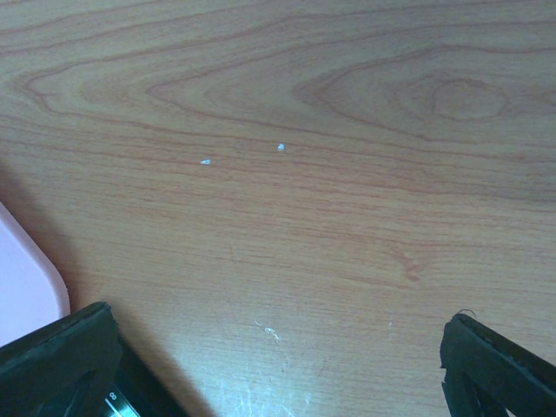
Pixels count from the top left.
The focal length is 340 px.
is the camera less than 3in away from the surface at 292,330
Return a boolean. false
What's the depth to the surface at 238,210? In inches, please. Estimated at 6.1in.
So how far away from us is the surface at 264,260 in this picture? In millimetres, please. Depth: 156mm.
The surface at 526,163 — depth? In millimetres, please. Close to 135mm.
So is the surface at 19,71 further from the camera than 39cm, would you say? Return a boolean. false
